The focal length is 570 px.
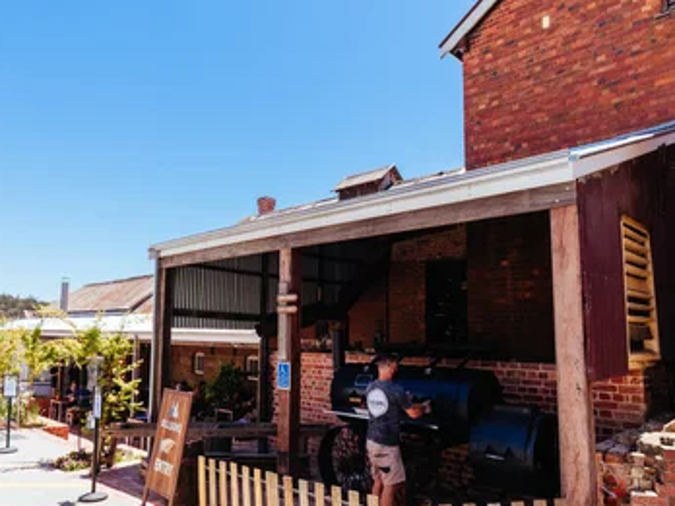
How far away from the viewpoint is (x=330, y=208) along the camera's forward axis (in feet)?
22.7

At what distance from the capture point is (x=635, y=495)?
4.91 meters

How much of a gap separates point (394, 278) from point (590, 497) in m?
7.82

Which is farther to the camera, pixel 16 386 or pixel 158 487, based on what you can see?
pixel 16 386

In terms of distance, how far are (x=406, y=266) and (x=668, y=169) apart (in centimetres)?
531

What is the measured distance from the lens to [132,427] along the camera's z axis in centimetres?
784

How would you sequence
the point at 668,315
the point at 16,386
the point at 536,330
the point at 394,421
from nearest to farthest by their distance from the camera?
the point at 394,421 → the point at 668,315 → the point at 536,330 → the point at 16,386

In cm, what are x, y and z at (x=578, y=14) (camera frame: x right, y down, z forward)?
(373, -373, 960)

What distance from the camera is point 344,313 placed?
40.3ft

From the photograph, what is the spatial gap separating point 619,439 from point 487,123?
6348 mm

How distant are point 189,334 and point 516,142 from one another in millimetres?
8066

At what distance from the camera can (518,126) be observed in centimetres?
1006

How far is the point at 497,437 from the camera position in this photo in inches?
229

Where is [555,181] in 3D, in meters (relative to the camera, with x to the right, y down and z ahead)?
(1.84, -0.61, 5.16)

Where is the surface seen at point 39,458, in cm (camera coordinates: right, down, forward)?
(-519, 358, 918)

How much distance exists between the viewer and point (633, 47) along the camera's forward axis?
8.94 m

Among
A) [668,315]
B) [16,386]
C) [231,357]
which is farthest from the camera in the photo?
[231,357]

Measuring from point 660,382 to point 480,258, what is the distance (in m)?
3.25

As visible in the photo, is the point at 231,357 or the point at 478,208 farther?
the point at 231,357

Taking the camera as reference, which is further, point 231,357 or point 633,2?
point 231,357

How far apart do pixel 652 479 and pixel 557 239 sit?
2.12 meters

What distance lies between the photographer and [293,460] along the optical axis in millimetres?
7375

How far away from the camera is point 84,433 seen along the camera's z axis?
37.6 feet
